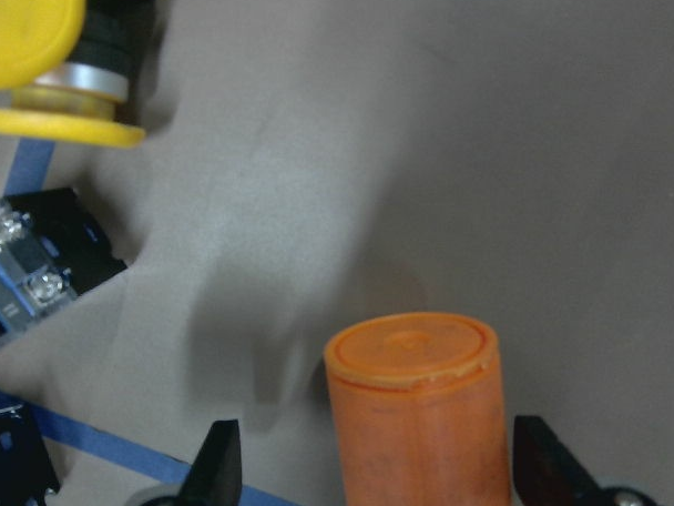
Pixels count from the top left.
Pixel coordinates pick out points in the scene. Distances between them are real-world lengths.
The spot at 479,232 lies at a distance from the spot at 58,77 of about 4.7 in.
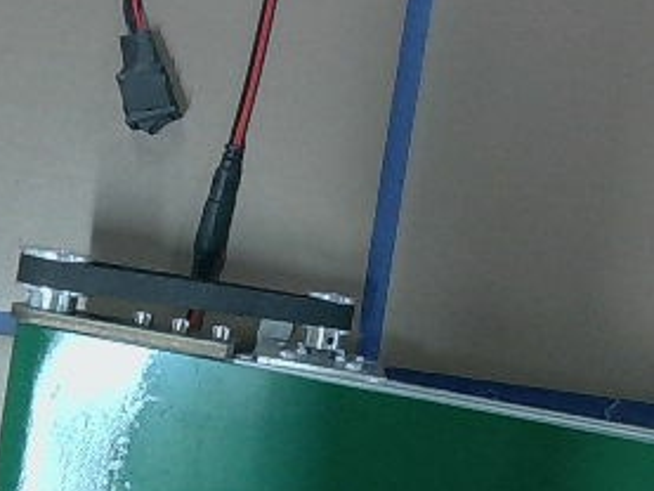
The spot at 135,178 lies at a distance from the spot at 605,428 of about 8.4 in.
